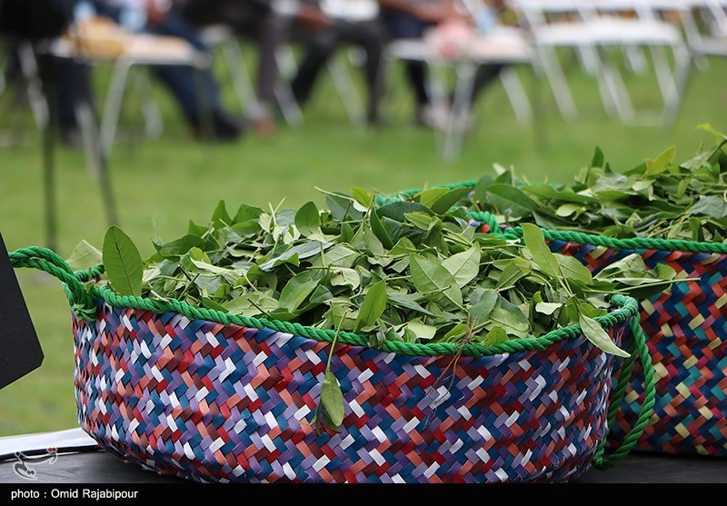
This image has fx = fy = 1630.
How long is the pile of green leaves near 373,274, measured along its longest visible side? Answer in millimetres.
About 467 millimetres
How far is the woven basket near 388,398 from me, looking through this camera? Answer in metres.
About 1.200 metres
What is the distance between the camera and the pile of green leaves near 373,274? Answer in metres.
About 1.274 metres
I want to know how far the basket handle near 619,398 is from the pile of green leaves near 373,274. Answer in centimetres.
About 25.0 centimetres
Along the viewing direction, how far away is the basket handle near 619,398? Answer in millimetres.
About 1366 millimetres
